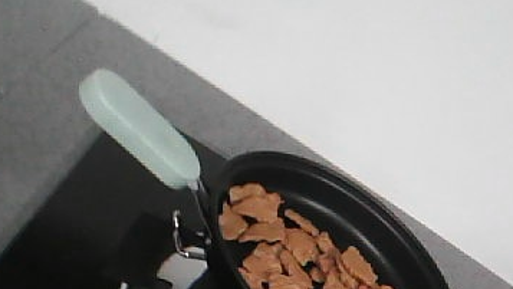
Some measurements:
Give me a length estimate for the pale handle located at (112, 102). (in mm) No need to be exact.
64 millimetres
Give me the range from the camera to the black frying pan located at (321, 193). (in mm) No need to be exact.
439 millimetres
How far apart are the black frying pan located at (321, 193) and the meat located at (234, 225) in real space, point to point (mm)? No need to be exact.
80 millimetres
